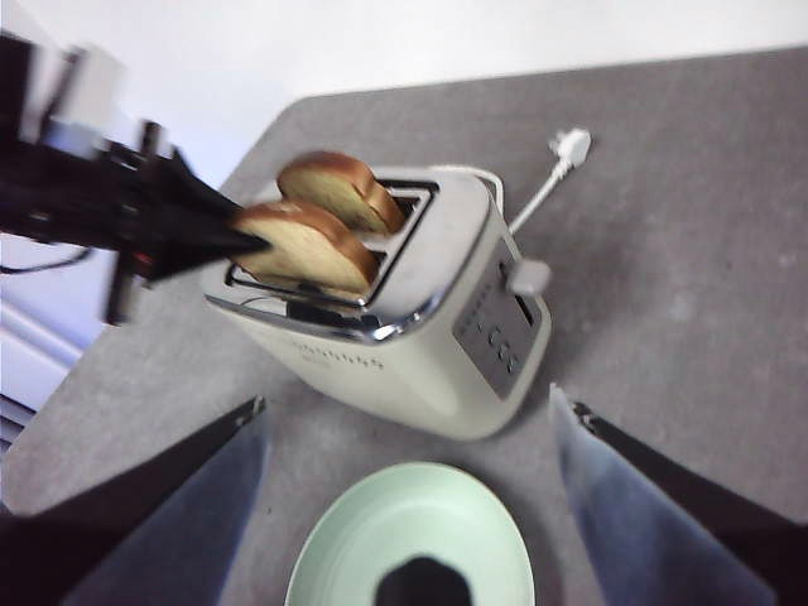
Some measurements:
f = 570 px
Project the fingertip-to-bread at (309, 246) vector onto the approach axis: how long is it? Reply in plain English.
The fingertips would draw level with the bread at (309, 246) after a forward move of 254 millimetres.
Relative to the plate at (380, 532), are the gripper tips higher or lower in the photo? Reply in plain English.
The gripper tips are higher in the photo.
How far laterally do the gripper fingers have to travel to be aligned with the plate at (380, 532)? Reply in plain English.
Relative to the jaws, the side-to-side position of the plate at (380, 532) is 26 millimetres to the left.
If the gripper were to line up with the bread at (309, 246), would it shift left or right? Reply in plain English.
In this image, the bread at (309, 246) sits on the gripper's left.
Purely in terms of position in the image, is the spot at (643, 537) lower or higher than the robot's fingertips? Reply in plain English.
In the image, the spot at (643, 537) appears lower than the robot's fingertips.
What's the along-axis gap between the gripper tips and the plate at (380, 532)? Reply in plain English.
The approach depth from the fingertips to the plate at (380, 532) is about 246 millimetres.
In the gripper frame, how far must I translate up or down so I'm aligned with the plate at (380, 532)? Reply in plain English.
The end-effector-frame vertical offset from the gripper line to the plate at (380, 532) comes out to 268 millimetres down.
